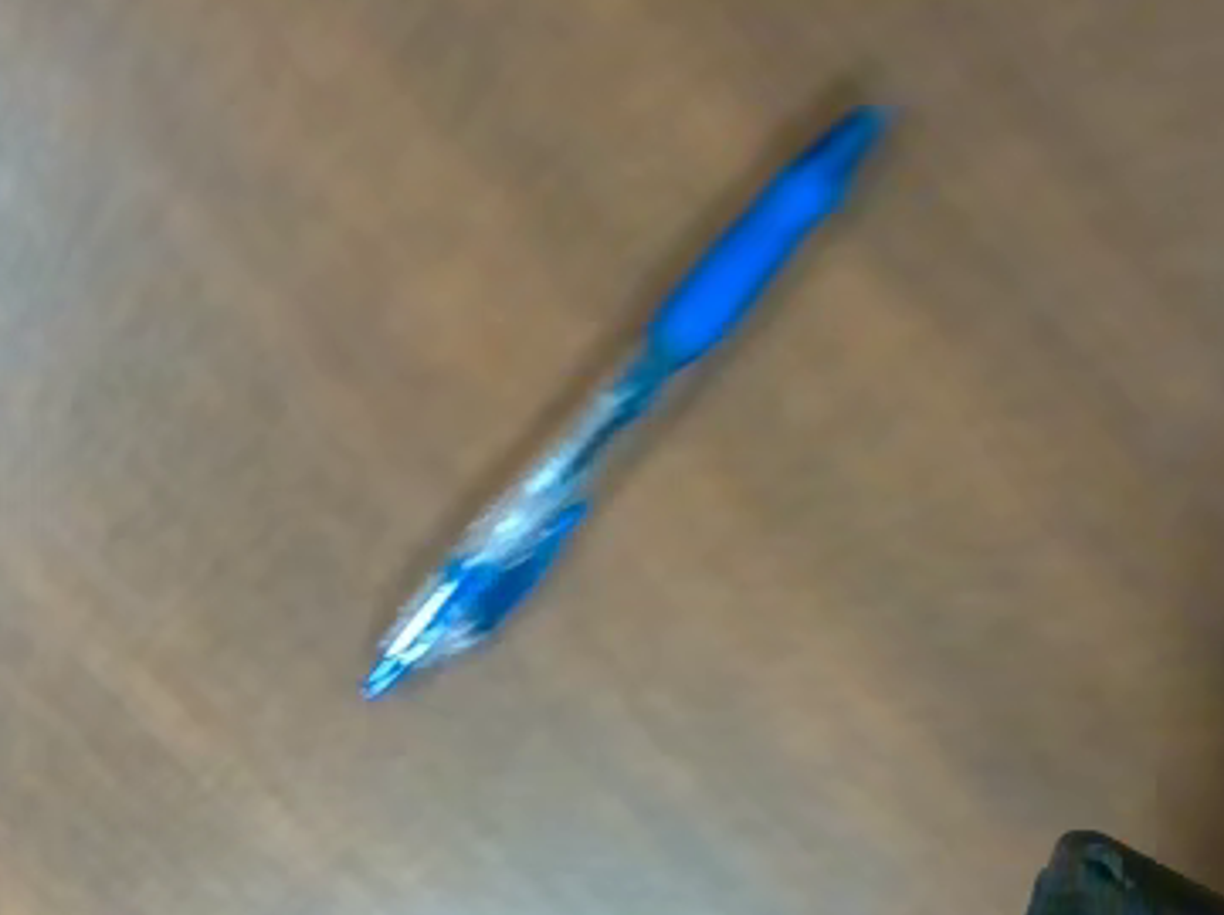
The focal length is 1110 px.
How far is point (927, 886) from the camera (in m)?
0.230
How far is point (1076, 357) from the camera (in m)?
0.212
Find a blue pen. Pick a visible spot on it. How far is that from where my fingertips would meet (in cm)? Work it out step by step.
Where the fingertips would meet: at (497, 889), depth ≈ 9.5 cm
Blue pen: at (510, 547), depth ≈ 21.4 cm
Forward = object depth − fingertip depth = 21.4 − 9.5 = 11.9 cm
Right of the fingertips ≈ 0.1 cm
Down from the fingertips ≈ -2.5 cm
Straight-line distance = √(forward² + right² + down²) = √(11.9² + 0.1² + (-2.5)²) = 12.2 cm
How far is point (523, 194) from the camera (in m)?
0.210
